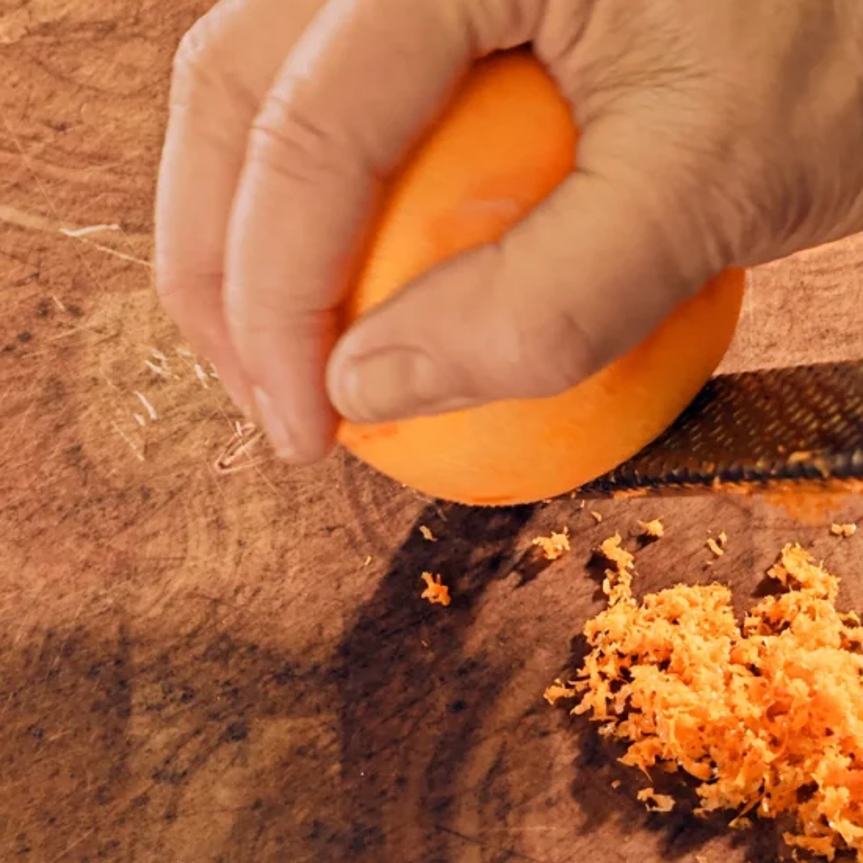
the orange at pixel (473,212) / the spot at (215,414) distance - 0.154 meters
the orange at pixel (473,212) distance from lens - 0.315 meters
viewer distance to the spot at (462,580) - 0.447 meters
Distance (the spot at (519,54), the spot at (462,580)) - 0.146 meters
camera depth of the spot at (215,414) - 0.457 meters
